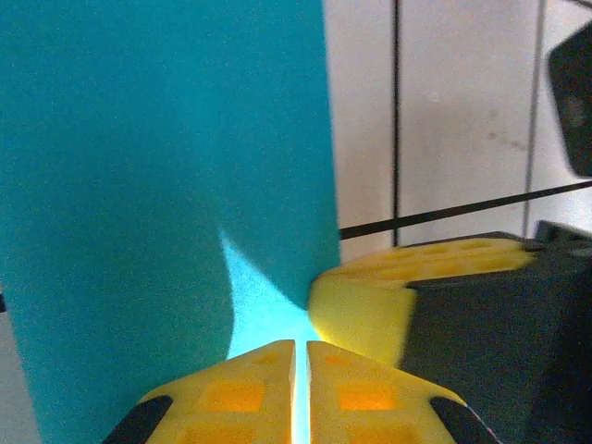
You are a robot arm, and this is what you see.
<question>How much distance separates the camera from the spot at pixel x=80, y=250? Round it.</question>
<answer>8 centimetres</answer>
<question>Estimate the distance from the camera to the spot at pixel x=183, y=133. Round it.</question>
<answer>9 centimetres</answer>
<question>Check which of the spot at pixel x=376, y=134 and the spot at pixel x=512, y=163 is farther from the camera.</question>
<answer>the spot at pixel x=512, y=163</answer>
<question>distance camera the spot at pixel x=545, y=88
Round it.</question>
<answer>19 centimetres</answer>
